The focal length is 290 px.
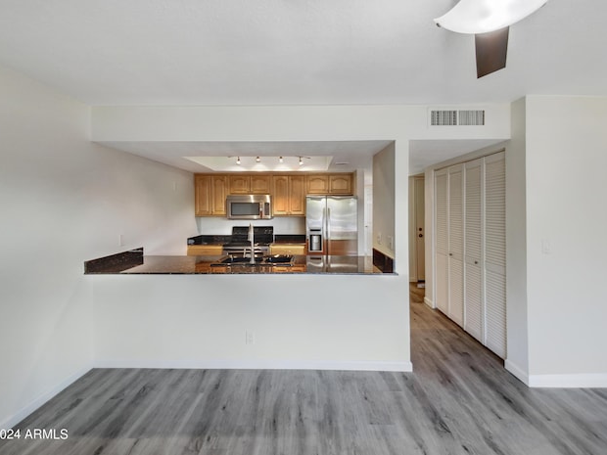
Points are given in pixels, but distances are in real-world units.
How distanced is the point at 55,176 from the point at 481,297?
401cm

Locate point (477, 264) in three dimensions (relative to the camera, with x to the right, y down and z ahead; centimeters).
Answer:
(185, 40, 305)

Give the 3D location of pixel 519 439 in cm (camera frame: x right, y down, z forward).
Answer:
(134, 132, 178)

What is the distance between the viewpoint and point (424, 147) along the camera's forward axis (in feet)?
9.04

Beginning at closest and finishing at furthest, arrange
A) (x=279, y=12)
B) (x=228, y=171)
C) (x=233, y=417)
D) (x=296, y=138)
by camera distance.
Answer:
1. (x=279, y=12)
2. (x=233, y=417)
3. (x=296, y=138)
4. (x=228, y=171)

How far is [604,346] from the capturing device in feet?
7.46

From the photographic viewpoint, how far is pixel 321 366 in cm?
258

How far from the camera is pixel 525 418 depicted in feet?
6.44

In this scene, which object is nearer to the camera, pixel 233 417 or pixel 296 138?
pixel 233 417

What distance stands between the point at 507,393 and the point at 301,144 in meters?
2.65

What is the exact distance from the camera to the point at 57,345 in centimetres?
225

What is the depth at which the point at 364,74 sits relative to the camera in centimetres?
192

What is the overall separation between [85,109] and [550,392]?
4.44m

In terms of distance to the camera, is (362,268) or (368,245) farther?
(368,245)

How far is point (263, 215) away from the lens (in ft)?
16.6

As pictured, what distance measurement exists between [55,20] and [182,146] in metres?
1.34

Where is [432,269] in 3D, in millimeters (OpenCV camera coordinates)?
(1849, 604, 4111)

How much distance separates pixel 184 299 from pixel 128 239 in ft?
3.24

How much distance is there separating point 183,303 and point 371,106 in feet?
8.05

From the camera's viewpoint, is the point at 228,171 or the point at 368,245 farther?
the point at 368,245

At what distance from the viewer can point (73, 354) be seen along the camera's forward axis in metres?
2.42

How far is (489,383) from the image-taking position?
237 cm

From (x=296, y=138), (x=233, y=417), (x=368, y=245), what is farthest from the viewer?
(x=368, y=245)
